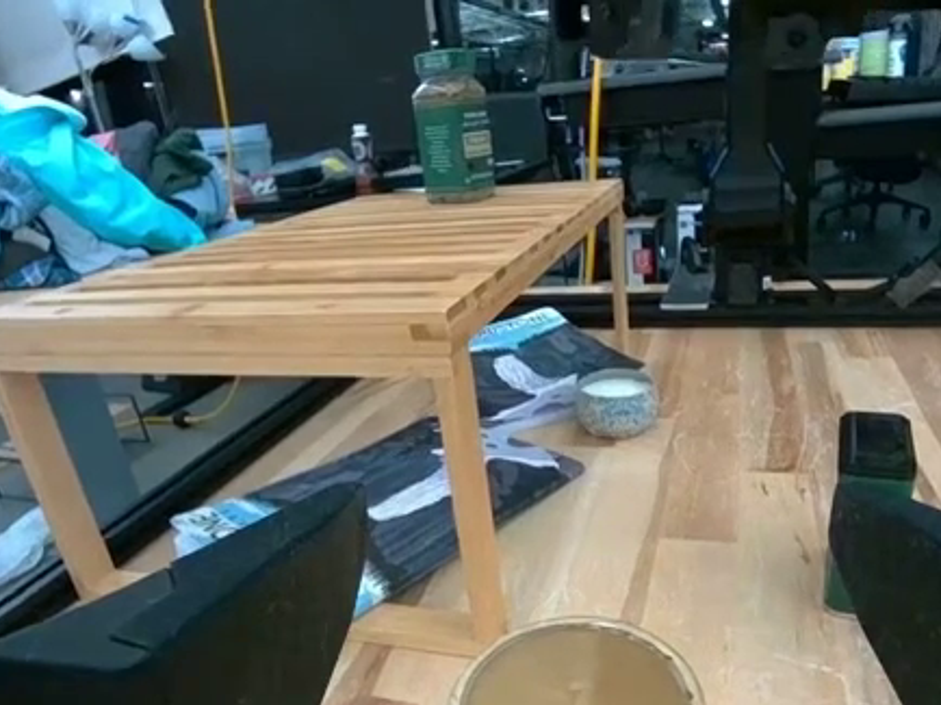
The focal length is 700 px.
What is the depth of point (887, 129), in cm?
96.5
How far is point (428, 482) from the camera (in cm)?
45.3
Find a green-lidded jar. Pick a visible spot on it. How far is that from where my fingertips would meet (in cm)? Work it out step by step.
Where the fingertips would meet: at (600, 519), depth ≈ 11.0 cm
Green-lidded jar: at (449, 96), depth ≈ 50.6 cm
Ahead = object depth − fingertip depth = 50.6 − 11.0 = 39.6 cm
Right of the fingertips ≈ -7.2 cm
Down from the fingertips ≈ -23.6 cm
Straight-line distance = √(ahead² + right² + down²) = √(39.6² + (-7.2)² + (-23.6)²) = 46.7 cm
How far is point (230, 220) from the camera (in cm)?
143.8
